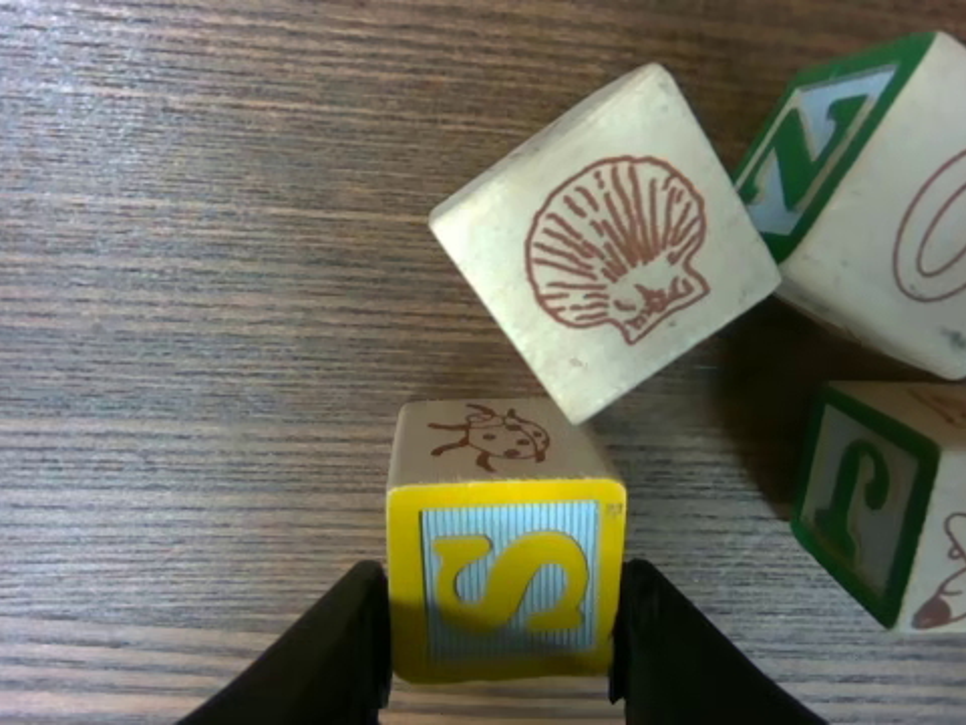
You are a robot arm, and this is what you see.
Operator: Estimate the small wooden cube near x=504, y=490's real width, not how big it looks in the image. Measure in cm. Roughly is fine. Reply in plain English.
Robot: Around 3 cm across.
